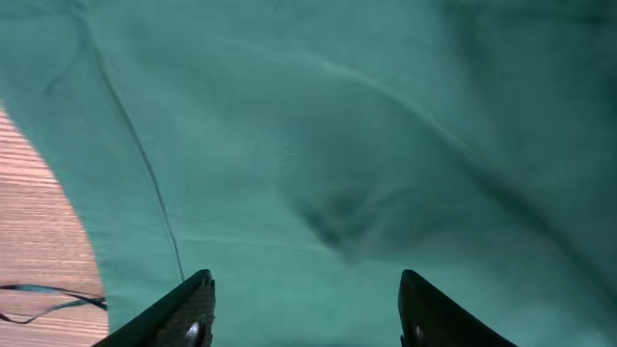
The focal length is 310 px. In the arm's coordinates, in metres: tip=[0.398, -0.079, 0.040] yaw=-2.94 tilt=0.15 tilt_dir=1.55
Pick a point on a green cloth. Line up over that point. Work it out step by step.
Green cloth: pixel (305, 146)
Going straight down, the gripper lands at: (311, 187)
Offset right in the image ≈ -0.003 m
Offset up in the image ≈ 0.021 m
Image right, in the arm's axes = (cos(yaw), sin(yaw)) = (cos(-2.94), sin(-2.94)) = (-0.980, -0.200)
Image up, in the arm's axes = (-sin(yaw), cos(yaw)) = (0.200, -0.980)
Move = offset right * image right + offset up * image up = -0.003 * (-0.980, -0.200) + 0.021 * (0.200, -0.980) = (0.007, -0.020) m
New position = tip + move = (0.398, -0.079) + (0.007, -0.020) = (0.405, -0.099) m
Distance to move = sqrt(0.007^2 + (-0.020)^2) = 0.021 m
Already lined up (within 0.02 m)? 0.021 >= 0.02, so no
